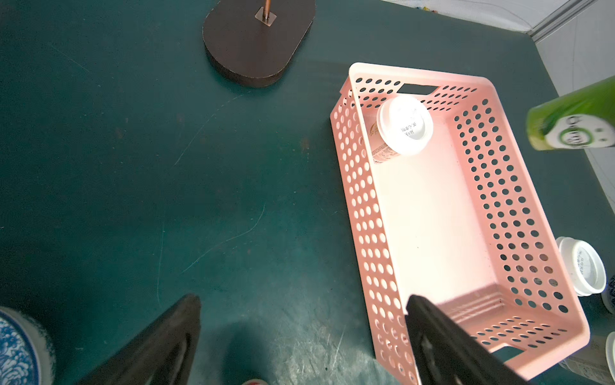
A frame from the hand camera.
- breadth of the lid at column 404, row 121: 7.0 cm.
